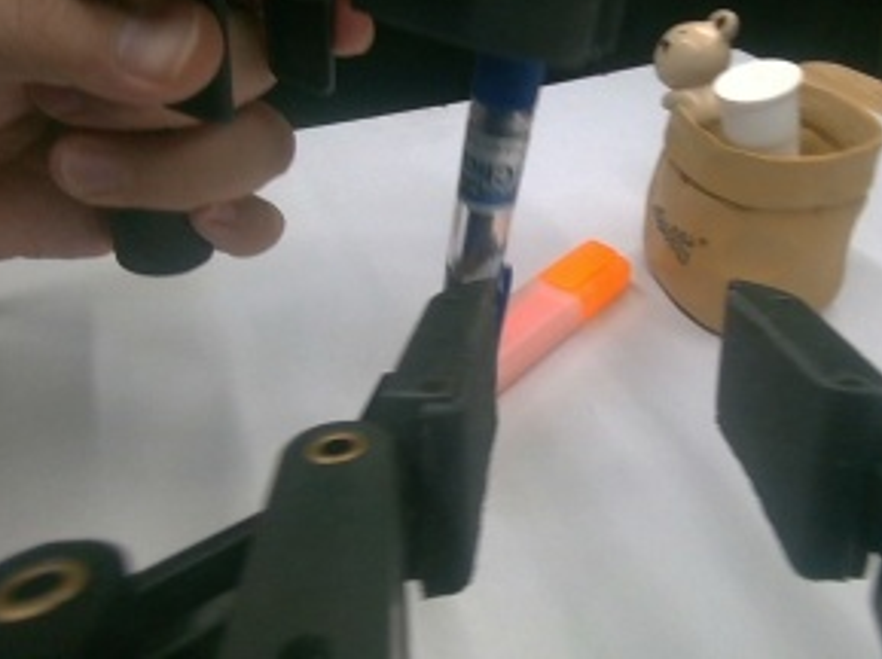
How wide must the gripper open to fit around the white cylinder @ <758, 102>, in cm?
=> ~2.4 cm
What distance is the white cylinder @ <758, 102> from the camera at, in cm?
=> ~20.1 cm
